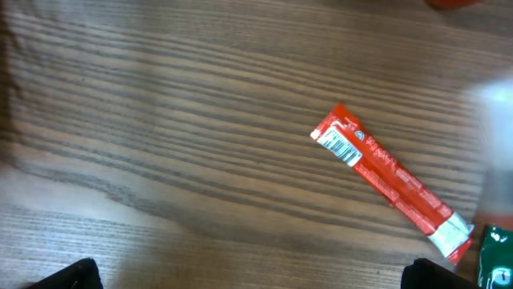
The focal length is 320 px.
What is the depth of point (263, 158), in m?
0.251
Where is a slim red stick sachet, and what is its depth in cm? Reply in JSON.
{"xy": [339, 133], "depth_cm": 24.4}
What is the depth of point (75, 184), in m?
0.256
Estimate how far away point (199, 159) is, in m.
0.252
